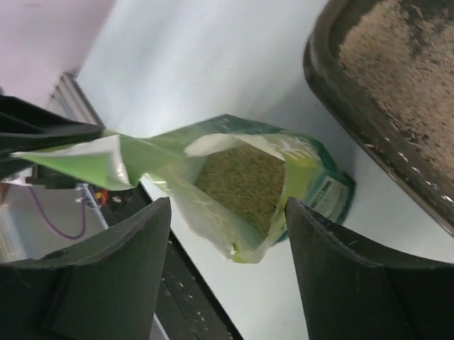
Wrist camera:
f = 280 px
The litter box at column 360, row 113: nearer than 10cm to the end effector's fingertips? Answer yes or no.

No.

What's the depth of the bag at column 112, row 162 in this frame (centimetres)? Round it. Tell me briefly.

It's roughly 15cm from the lens.

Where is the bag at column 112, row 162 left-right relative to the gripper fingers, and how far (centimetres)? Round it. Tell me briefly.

6cm to the left, approximately.

